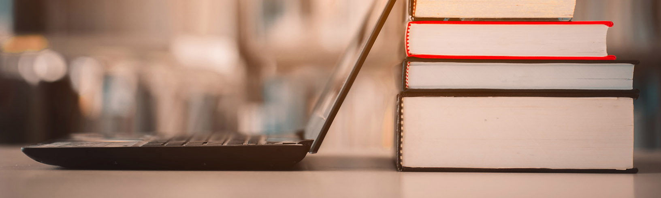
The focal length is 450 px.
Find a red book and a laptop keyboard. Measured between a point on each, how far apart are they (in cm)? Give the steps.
Red book: at (507, 40), depth ≈ 34.8 cm
Laptop keyboard: at (215, 140), depth ≈ 39.3 cm
Offset across the image ≈ 25.2 cm
Depth offset = 39.3 − 34.8 = 4.5 cm
Straight-line distance = √(offset across the image² + depth offset²) = √(25.2² + 4.5²) = 25.6 cm
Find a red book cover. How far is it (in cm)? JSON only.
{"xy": [506, 56], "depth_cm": 34.5}
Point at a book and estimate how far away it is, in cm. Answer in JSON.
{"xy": [517, 132], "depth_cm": 34.7}
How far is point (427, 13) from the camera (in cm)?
35.4
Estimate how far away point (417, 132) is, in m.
0.348
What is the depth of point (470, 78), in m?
0.344
